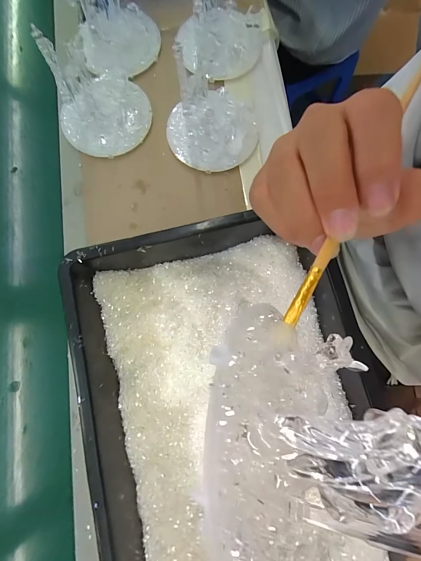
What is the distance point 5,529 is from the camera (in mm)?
837

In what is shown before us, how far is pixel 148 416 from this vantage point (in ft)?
0.981

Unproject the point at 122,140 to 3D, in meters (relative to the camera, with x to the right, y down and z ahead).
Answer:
(-0.127, -0.202, 0.388)

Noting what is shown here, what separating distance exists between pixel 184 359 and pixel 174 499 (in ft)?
0.500

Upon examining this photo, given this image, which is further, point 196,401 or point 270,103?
point 270,103

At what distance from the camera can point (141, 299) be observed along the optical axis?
1.062 ft

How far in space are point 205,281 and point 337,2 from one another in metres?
0.647

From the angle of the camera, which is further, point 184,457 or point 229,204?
point 229,204

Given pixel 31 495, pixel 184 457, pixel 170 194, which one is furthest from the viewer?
pixel 31 495

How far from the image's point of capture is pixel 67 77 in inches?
13.74

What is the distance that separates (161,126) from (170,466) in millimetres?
455

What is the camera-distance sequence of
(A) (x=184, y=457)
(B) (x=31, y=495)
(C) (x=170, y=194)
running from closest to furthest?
(A) (x=184, y=457) < (C) (x=170, y=194) < (B) (x=31, y=495)

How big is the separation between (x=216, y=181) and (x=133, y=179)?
0.392 feet

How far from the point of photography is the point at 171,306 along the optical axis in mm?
328

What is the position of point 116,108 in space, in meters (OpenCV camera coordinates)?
(-0.137, -0.251, 0.392)

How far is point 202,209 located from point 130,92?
185 mm

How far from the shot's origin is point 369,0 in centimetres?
49.5

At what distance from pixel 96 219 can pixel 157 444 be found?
301 millimetres

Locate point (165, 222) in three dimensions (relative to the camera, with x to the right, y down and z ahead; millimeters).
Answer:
(-65, -84, 386)

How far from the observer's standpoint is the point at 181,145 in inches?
15.16

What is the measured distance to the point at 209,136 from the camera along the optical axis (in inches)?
14.00

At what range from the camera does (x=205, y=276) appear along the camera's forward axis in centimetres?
33.5
